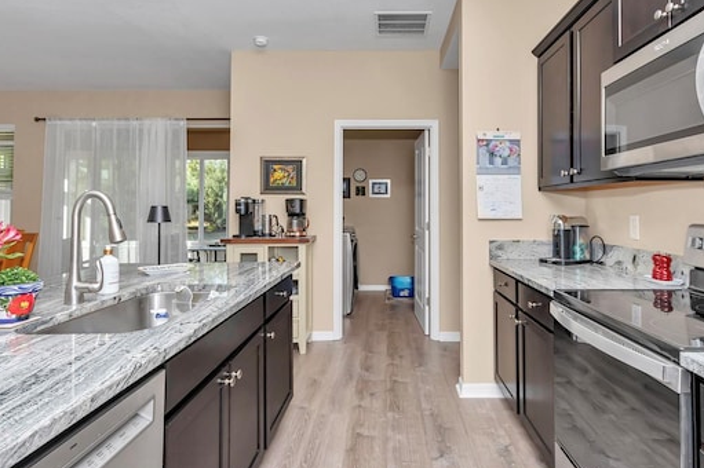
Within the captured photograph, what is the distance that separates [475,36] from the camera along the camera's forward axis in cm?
271

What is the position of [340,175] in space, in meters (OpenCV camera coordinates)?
(-0.09, -0.56, 4.03)

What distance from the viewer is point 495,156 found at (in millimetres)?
2662

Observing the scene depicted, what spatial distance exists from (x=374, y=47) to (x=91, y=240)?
373 centimetres

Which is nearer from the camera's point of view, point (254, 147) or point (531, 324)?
point (531, 324)

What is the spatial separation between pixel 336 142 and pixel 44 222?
3543 millimetres

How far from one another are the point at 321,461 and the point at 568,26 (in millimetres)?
2513

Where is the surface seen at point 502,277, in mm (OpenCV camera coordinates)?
(886, 254, 2428)

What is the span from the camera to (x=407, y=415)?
7.96ft

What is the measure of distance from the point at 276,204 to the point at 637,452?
343 centimetres

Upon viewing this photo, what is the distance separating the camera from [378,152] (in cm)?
668

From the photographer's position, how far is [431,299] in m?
3.87

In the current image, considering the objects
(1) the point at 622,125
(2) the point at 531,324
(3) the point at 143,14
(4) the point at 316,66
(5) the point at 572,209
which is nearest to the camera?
(1) the point at 622,125

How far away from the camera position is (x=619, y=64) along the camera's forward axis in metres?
1.54

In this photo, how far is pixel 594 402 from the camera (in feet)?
4.17

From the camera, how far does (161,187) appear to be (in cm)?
488

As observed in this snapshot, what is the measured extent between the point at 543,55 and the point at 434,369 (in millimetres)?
2266

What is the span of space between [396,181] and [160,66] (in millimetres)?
3586

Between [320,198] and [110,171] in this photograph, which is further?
[110,171]

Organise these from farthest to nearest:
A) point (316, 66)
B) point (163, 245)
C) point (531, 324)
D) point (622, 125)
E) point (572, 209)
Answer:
point (163, 245) → point (316, 66) → point (572, 209) → point (531, 324) → point (622, 125)

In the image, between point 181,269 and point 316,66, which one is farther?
point 316,66

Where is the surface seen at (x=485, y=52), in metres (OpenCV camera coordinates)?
(0.88, -1.19, 2.70)

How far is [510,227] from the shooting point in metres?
2.68
